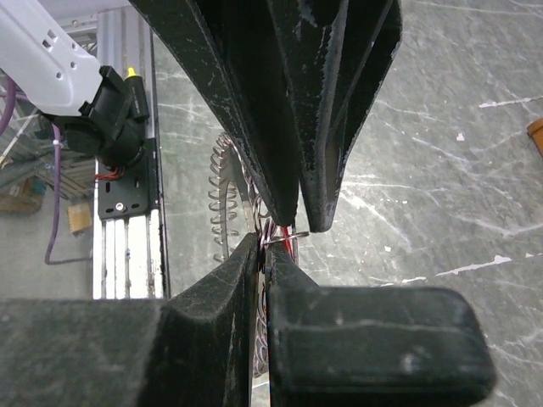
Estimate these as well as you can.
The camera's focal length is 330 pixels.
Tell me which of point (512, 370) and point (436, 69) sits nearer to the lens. point (512, 370)
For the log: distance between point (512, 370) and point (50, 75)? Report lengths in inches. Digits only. 22.4
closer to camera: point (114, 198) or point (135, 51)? point (114, 198)
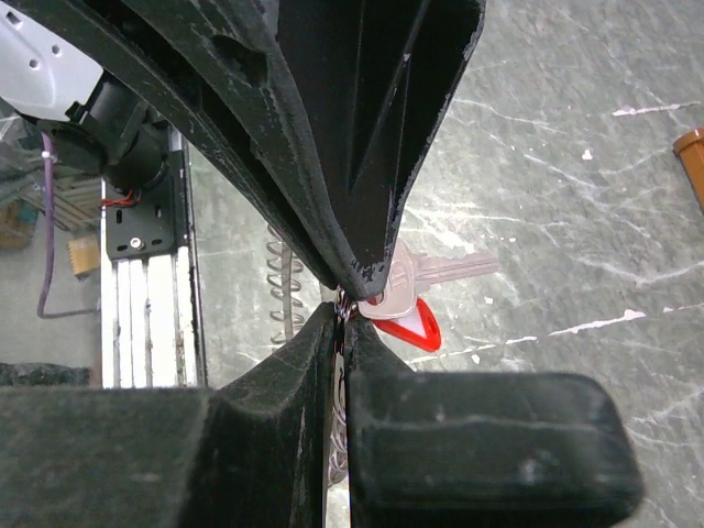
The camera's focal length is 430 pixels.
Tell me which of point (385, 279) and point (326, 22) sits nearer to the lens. point (326, 22)
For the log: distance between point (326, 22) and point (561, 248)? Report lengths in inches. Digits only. 16.9
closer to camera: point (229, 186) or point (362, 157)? point (362, 157)
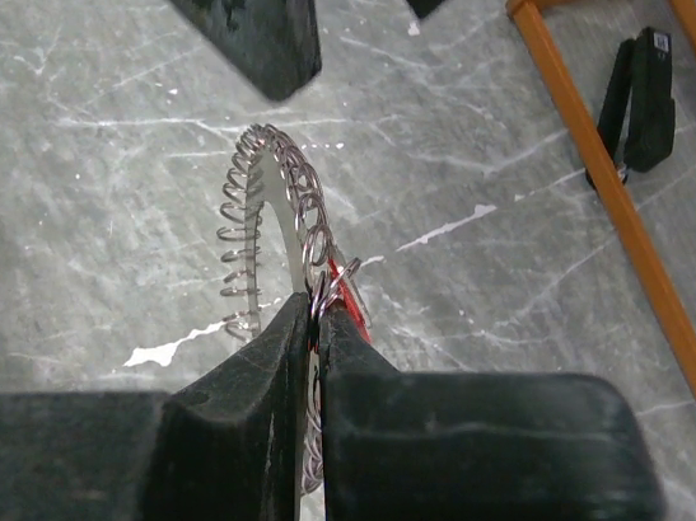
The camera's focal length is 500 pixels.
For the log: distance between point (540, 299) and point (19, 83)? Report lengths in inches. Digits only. 18.3
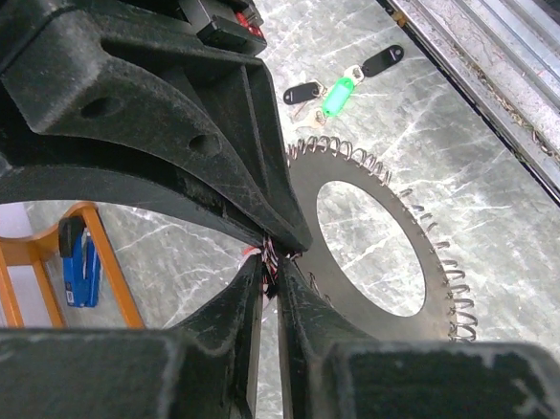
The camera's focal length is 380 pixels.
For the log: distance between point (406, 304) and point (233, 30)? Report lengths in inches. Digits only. 14.2
